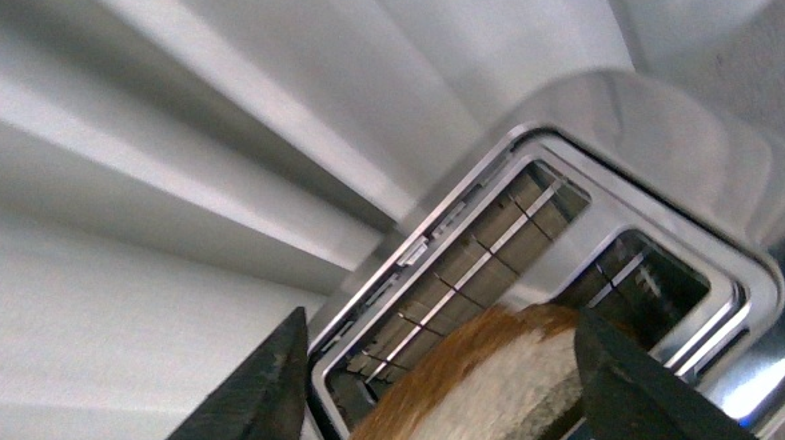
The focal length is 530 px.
To face the bread at 489,390 head-on, the arm should shift in its camera frame down.
Looking down the gripper's axis, the fingertips are behind the toaster at 622,199 by 10.1 centimetres.
The lateral correction needed for the toaster at 622,199 is to the right.
Along where the gripper points, the separation between its tips and the bread at 489,390 is 3.1 centimetres.
